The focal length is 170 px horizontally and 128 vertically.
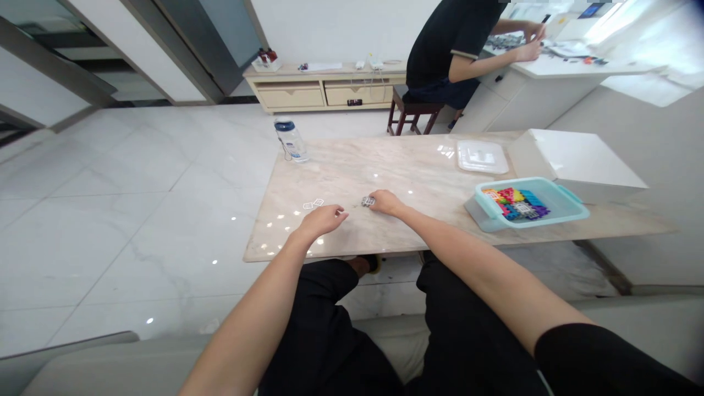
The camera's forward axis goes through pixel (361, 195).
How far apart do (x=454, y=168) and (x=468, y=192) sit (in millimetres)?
160

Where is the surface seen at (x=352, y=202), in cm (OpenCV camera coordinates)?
(-3.0, 3.4, 61.0)

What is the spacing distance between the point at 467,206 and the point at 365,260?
449 millimetres

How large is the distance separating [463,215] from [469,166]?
0.29m

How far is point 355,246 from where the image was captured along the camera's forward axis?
0.51 m

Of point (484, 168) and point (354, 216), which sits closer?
point (354, 216)

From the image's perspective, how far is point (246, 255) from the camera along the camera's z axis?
1.629 feet

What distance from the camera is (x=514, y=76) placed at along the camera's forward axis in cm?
76.7

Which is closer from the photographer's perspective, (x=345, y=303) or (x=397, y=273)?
(x=345, y=303)

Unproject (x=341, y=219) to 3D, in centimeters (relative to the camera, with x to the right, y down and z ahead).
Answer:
(-4.8, 8.0, 43.3)

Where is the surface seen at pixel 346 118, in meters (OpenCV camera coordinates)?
(-0.153, -1.069, 1.848)

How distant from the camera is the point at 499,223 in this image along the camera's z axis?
1.493 ft

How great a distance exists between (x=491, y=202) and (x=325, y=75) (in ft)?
5.89

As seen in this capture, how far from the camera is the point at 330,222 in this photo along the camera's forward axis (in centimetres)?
38.5

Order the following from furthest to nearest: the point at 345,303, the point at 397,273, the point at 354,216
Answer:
the point at 397,273
the point at 345,303
the point at 354,216

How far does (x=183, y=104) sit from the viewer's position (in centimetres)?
179.9

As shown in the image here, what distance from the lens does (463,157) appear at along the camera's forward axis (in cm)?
74.6

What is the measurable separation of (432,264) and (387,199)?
229 millimetres

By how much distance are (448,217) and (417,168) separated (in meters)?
0.28

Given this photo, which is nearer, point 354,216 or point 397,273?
point 354,216

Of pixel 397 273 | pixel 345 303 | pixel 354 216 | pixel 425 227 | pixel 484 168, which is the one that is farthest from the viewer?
pixel 397 273

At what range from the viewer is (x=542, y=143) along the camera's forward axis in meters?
0.62

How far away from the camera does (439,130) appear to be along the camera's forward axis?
157.0 cm
